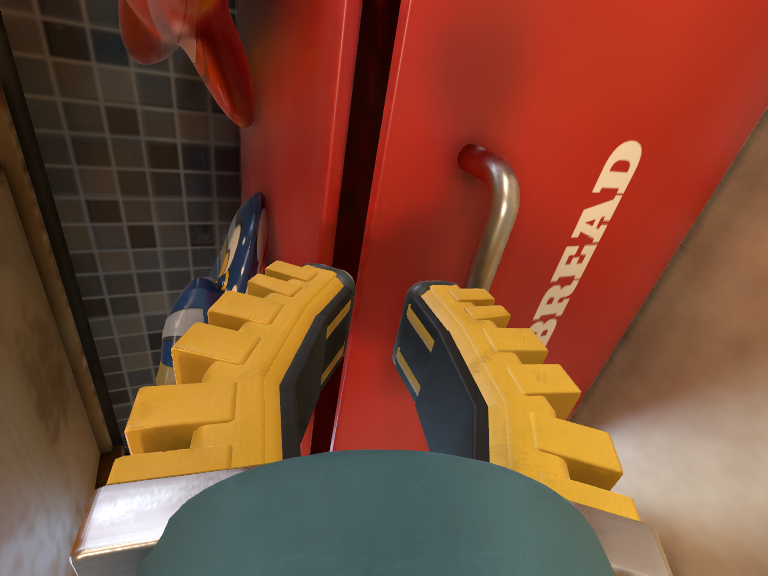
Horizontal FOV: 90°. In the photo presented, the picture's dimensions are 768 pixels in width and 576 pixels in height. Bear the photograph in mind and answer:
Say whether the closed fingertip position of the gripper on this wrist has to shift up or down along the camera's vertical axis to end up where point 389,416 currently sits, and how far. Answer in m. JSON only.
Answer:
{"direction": "down", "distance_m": 0.059}

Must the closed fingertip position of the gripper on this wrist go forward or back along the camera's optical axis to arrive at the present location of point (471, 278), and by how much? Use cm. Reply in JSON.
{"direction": "forward", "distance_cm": 2.5}

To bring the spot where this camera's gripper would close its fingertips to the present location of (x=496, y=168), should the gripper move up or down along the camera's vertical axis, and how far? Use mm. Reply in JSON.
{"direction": "up", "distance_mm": 54}

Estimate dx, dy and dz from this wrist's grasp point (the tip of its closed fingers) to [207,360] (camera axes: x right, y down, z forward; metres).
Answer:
(-0.032, 0.000, -0.042)

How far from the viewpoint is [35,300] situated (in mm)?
331

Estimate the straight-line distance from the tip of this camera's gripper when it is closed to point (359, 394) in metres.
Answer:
0.090

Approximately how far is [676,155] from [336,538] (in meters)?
0.241

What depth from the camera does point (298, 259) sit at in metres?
0.192

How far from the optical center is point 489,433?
0.243ft

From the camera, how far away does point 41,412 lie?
322mm

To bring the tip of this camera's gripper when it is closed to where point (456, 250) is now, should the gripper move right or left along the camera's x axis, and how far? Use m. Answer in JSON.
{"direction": "right", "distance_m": 0.035}

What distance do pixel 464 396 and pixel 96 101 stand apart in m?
0.373

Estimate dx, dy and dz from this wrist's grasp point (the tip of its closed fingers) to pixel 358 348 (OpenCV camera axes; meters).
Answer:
(-0.009, 0.014, 0.061)

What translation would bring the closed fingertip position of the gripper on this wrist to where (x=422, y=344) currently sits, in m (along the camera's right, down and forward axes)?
(0.014, 0.002, -0.009)

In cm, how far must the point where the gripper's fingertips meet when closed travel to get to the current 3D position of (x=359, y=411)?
10.2

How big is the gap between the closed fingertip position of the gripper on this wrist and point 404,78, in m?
0.080

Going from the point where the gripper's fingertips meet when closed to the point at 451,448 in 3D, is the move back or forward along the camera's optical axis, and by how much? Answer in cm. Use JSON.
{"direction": "back", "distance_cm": 2.8}

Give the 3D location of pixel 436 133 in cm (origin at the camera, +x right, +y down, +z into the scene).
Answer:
(1.8, -5.4, 13.5)

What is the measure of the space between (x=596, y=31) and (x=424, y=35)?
2.78 inches

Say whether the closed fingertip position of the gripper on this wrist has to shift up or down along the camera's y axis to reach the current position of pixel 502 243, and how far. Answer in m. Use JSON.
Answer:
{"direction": "up", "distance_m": 0.030}
